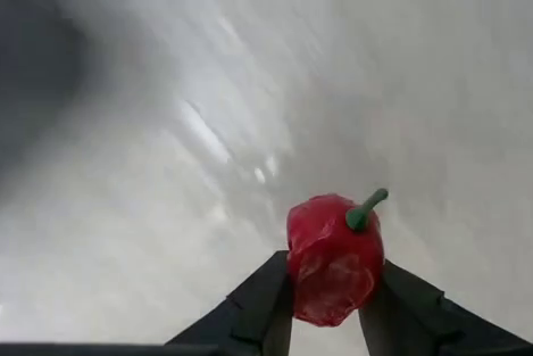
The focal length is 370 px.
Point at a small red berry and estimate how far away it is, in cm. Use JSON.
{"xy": [333, 258], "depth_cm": 8.7}
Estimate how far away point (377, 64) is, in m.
0.152
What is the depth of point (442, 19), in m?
0.147
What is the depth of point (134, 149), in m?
0.167
